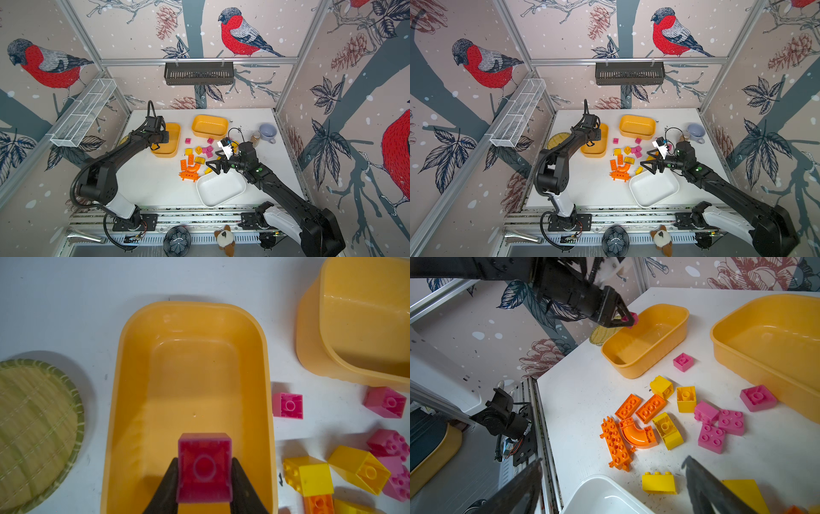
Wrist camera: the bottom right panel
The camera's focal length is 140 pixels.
Question: What's the distance to the yellow block at (x=658, y=483) from the camera position, in mm?
Answer: 214

Question: Length of the straight line joining the point at (x=573, y=497) and the yellow block at (x=658, y=483), in mm?
Answer: 131

Question: Quick one: depth of the point at (x=635, y=424), in mm?
Answer: 312

Question: How far into the scene is the point at (x=706, y=370), counting from the camera, in mm?
Answer: 328

Question: Along the viewing direction, how far away is the point at (x=494, y=452), in mm?
Answer: 460

